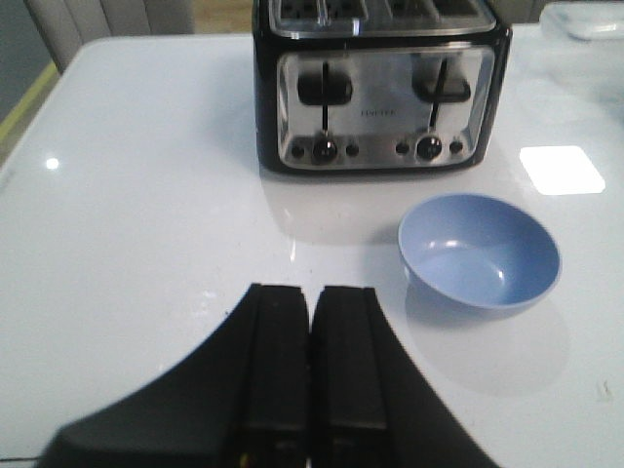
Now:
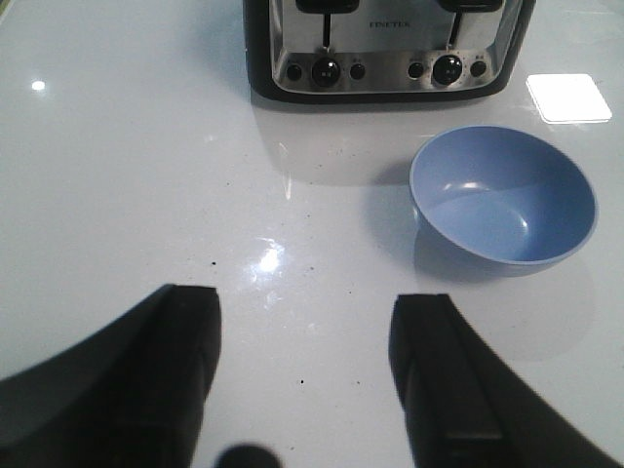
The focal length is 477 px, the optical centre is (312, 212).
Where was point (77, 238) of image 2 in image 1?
[106, 292]
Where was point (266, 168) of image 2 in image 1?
[273, 231]
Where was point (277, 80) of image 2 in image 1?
[283, 158]
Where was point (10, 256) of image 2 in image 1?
[46, 309]
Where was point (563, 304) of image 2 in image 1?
[539, 347]
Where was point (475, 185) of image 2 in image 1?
[456, 243]
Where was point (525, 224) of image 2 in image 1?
[501, 276]
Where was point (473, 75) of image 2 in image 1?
[452, 152]
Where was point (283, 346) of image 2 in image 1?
hidden
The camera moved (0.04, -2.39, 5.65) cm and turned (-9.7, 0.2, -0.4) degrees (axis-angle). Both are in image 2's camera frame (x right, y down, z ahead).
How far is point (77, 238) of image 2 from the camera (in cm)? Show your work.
Same point in image 1: (106, 292)
Lens distortion: small
Without the rotation = (106, 292) rotated by (9.7, -0.2, 0.4) degrees = (107, 209)
Shift in x = 107 - 77 = 30 px
Pixels from centre = 107 - 312 = -205 px
Depth = (focal length × move right - pixels from centre × move ahead) / shift = (477 × 0.04 - (-205) × 5.65) / 30 = (19.08 - (-1158.25)) / 30 = 1177.33 / 30 = 39.2 cm
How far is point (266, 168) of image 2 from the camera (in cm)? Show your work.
Same point in image 1: (273, 231)
Lens distortion: small
Without the rotation = (273, 231) rotated by (9.7, -0.2, 0.4) degrees = (271, 150)
Shift in y = 150 - 168 = -18 px
Pixels from centre = 150 - 212 = -62 px
Depth = (focal length × move down - pixels from centre × move ahead) / shift = (477 × (-2.39) - (-62) × 5.65) / (-18) = (-1140.03 - (-350.3)) / (-18) = -789.73 / (-18) = 43.9 cm
